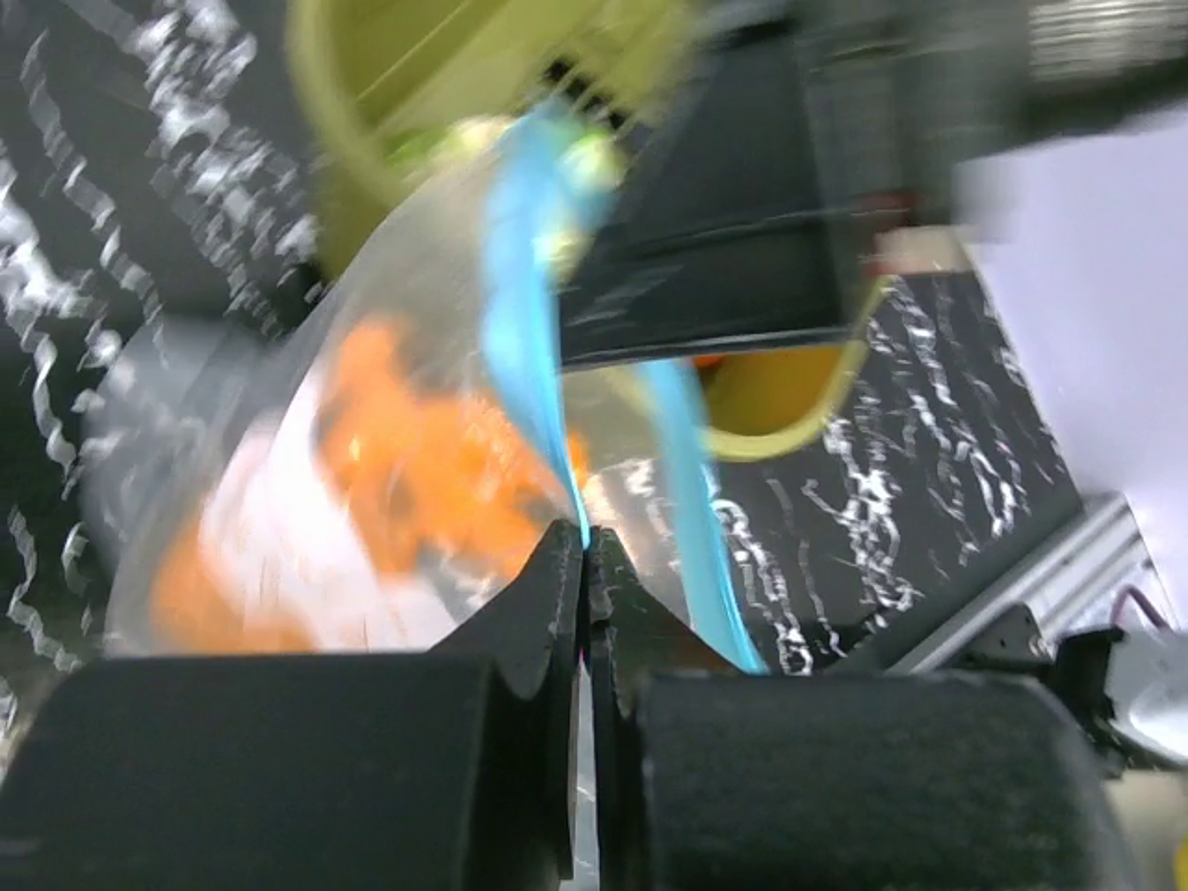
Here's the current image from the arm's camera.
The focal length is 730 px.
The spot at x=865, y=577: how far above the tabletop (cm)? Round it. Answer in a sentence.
It's 0 cm up.
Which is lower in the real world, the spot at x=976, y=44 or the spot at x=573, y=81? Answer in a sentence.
The spot at x=573, y=81 is lower.
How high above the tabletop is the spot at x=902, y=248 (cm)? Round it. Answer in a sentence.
Its height is 32 cm.
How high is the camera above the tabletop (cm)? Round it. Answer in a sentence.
It's 41 cm up.
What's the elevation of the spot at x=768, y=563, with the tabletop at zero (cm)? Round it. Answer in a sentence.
Its height is 0 cm.
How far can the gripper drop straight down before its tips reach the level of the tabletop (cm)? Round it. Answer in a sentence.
The tips are 27 cm up.
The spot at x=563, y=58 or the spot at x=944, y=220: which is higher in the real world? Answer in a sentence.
The spot at x=944, y=220 is higher.
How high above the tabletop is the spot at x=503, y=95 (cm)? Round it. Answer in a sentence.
It's 2 cm up.
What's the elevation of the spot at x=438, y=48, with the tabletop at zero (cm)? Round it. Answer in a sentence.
Its height is 3 cm.
